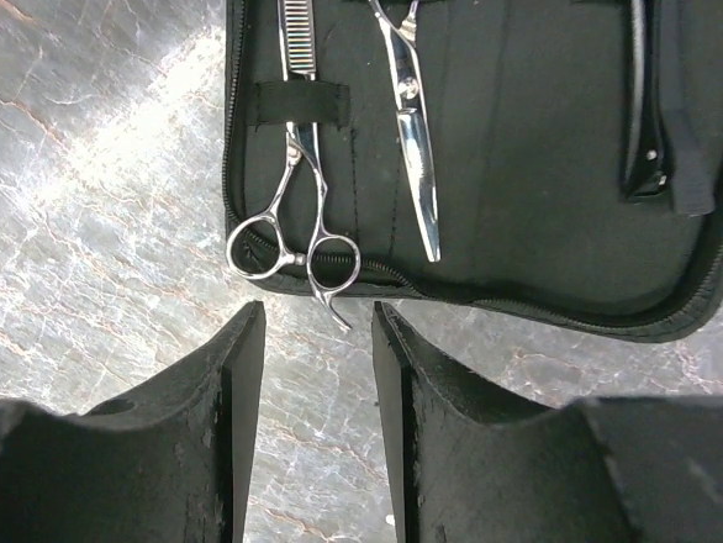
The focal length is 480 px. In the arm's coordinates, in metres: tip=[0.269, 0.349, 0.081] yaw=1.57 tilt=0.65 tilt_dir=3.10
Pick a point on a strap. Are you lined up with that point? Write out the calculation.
Strap: at (301, 101)
Going straight down, the gripper lands at: (316, 263)
Gap right in the image ~ -0.005 m
Gap up in the image ~ 0.068 m
Image right, in the arm's axes = (cos(yaw), sin(yaw)) = (cos(1.57), sin(1.57)) = (0.001, 1.000)
Image up, in the arm's axes = (-sin(yaw), cos(yaw)) = (-1.000, 0.001)
Move = gap right * image right + gap up * image up = -0.005 * (0.001, 1.000) + 0.068 * (-1.000, 0.001) = (-0.068, -0.005) m
Target = tip + move = (0.269, 0.349) + (-0.068, -0.005) = (0.201, 0.344) m
Distance to move = sqrt((-0.068)**2 + (-0.005)**2) = 0.068 m
Lined up (within 0.02 m)? 0.068 >= 0.02, so no
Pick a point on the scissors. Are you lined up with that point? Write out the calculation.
Scissors: at (296, 27)
Going straight down, the gripper lands at: (316, 263)
Gap right in the image ~ -0.007 m
Gap up in the image ~ 0.096 m
Image right, in the arm's axes = (cos(yaw), sin(yaw)) = (cos(1.57), sin(1.57)) = (0.001, 1.000)
Image up, in the arm's axes = (-sin(yaw), cos(yaw)) = (-1.000, 0.001)
Move = gap right * image right + gap up * image up = -0.007 * (0.001, 1.000) + 0.096 * (-1.000, 0.001) = (-0.096, -0.007) m
Target = tip + move = (0.269, 0.349) + (-0.096, -0.007) = (0.173, 0.342) m
Distance to move = sqrt((-0.096)**2 + (-0.007)**2) = 0.096 m
Lined up (within 0.02 m)? 0.096 >= 0.02, so no
